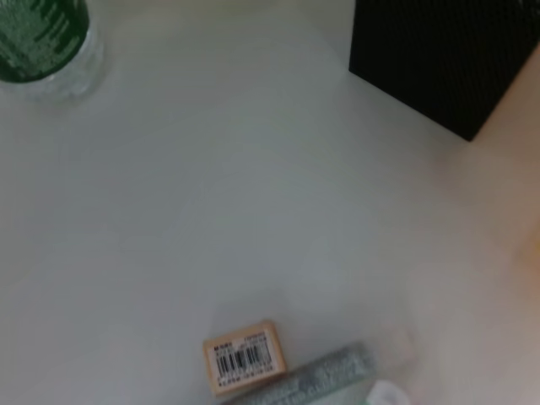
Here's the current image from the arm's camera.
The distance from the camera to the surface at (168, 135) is 25.7 centimetres.
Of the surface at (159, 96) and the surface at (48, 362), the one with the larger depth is the surface at (159, 96).
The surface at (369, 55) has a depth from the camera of 23.8 centimetres.
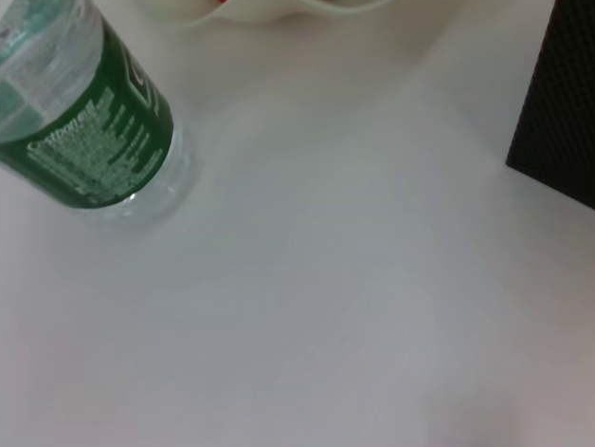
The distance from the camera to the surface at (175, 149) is 22.4 centimetres.
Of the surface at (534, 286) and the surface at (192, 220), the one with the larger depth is the surface at (192, 220).
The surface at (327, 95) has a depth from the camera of 24.7 centimetres.
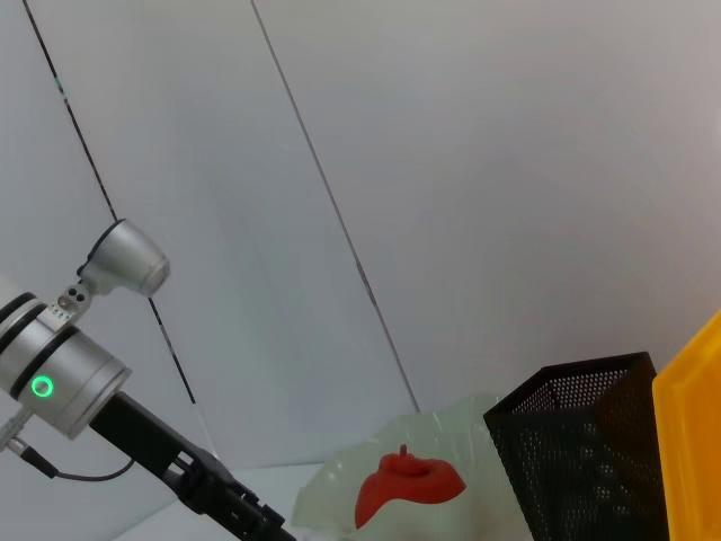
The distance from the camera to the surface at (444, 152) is 59.2 centimetres.
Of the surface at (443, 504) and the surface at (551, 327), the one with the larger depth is the surface at (551, 327).
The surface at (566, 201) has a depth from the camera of 53.5 centimetres.
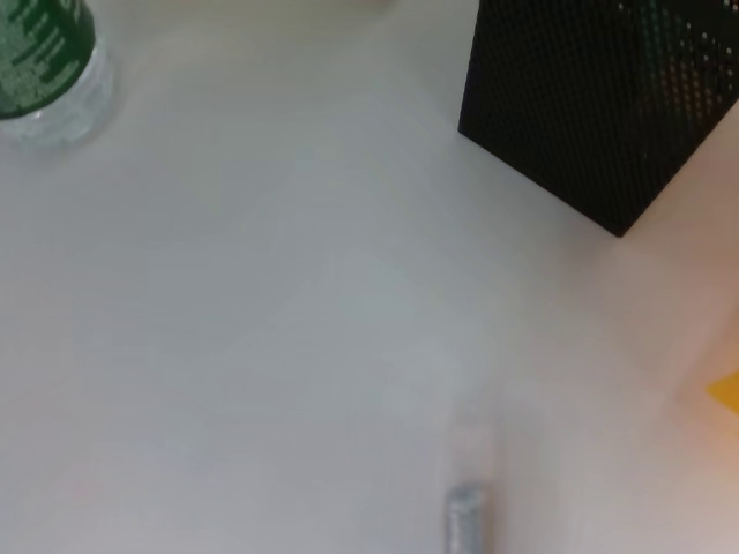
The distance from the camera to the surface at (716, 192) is 25.0 centimetres.
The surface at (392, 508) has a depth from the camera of 21.6 centimetres.
